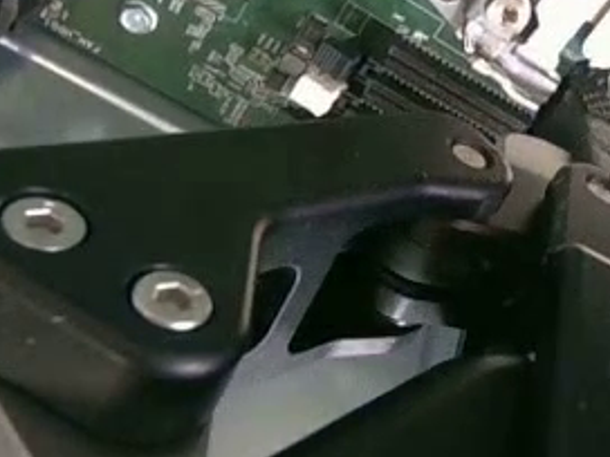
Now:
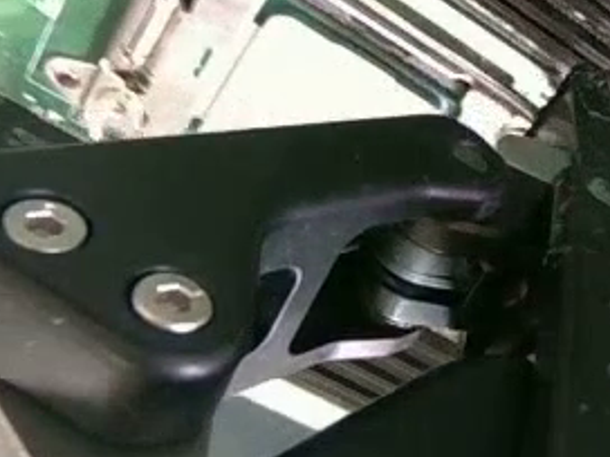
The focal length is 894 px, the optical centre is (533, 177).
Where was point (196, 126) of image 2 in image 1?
[583, 32]
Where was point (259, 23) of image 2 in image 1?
out of view
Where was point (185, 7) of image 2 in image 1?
out of view
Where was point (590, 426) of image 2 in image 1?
on the gripper
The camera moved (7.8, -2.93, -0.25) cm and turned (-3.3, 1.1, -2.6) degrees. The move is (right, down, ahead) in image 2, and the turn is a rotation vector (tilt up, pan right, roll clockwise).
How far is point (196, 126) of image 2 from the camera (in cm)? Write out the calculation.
Same point in image 1: (583, 32)
Lens distortion: small
Corrected for the turn = (583, 32) rotated by (3.3, -1.1, 2.6) degrees = (574, -19)
Shift in x = 574 - 196 = 378 px
Pixels from centre = 574 - 533 = 41 px
Depth = (focal length * move right - pixels from centre * move ahead) / shift = (894 * 7.8 - 41 * (-0.25)) / 378 = (6973.2 - (-10.25)) / 378 = 6983.45 / 378 = 18.5 cm
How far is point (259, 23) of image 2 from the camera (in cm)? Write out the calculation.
Same point in image 1: out of view, so can't triangulate
Depth: about 16.5 cm
